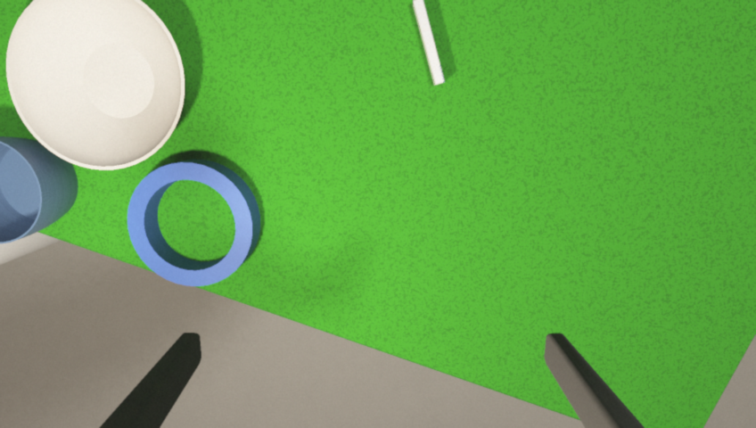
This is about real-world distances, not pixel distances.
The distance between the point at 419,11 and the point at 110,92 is 10 inches.
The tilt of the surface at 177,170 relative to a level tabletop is 0°.
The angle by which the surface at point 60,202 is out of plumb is 5°.
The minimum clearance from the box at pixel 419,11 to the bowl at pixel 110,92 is 7 inches.
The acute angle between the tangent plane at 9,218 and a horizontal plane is 80°.
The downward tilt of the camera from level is 78°.
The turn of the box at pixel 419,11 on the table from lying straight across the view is 73°.
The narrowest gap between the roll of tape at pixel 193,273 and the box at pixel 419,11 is 7 inches.
